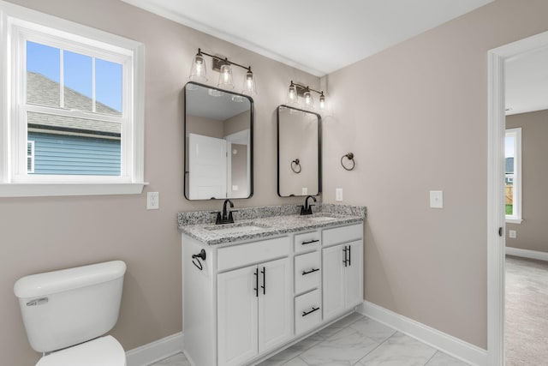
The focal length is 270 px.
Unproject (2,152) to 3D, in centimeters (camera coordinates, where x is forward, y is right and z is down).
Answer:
(145, -145, -16)

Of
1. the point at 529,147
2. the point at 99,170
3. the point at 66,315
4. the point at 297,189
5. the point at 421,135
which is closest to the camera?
the point at 66,315

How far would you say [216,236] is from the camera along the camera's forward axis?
1659mm

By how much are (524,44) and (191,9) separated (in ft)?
7.19

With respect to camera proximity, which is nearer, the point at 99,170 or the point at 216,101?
the point at 99,170

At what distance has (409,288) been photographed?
2279 mm

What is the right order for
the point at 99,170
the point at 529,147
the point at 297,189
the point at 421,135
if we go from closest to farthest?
the point at 99,170, the point at 421,135, the point at 297,189, the point at 529,147

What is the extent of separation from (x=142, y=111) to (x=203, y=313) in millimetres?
1402

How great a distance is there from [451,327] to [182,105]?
261 centimetres

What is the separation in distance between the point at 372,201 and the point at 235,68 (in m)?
1.72

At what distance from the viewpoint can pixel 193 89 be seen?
2.07 meters

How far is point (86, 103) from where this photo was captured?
1.76 m

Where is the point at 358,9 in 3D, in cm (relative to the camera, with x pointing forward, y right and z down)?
(192, 60, -122)

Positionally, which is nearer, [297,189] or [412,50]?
[412,50]

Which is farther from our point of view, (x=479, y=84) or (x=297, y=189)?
(x=297, y=189)

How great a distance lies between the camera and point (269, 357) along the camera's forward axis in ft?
6.42

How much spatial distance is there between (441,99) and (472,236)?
1034 millimetres

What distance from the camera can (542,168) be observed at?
14.1ft

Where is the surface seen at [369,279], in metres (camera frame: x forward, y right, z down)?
(2.57, 0.90, 0.91)

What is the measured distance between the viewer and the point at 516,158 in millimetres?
4609

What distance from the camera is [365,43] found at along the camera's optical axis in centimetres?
236

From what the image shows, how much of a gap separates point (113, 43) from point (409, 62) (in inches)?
88.5

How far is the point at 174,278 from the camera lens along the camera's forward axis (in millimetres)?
2002
